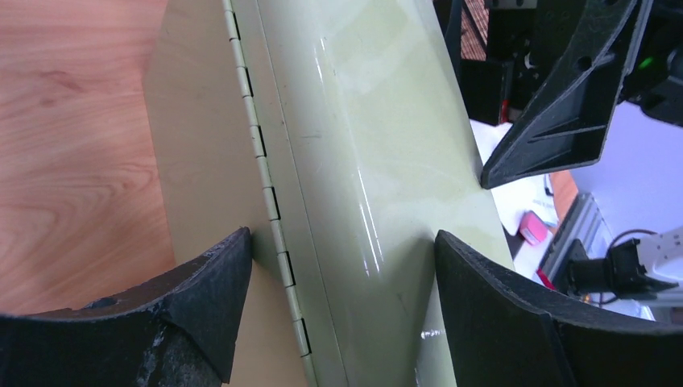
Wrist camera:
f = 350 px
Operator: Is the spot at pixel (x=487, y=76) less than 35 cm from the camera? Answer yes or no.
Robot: Yes
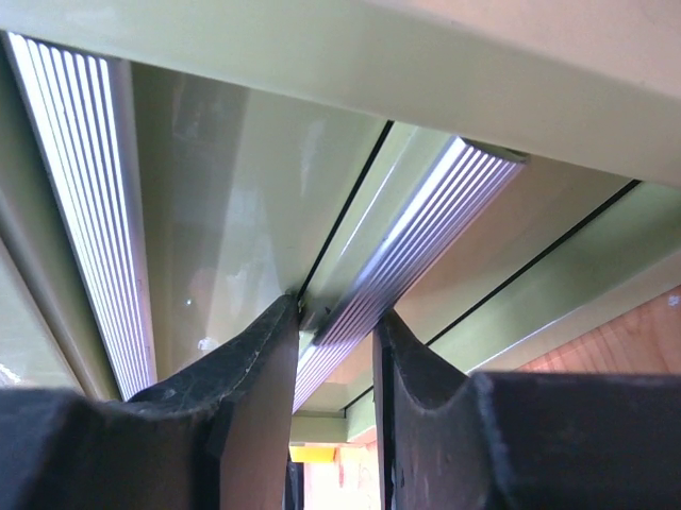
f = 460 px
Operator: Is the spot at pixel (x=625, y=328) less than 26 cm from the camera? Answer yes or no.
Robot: Yes
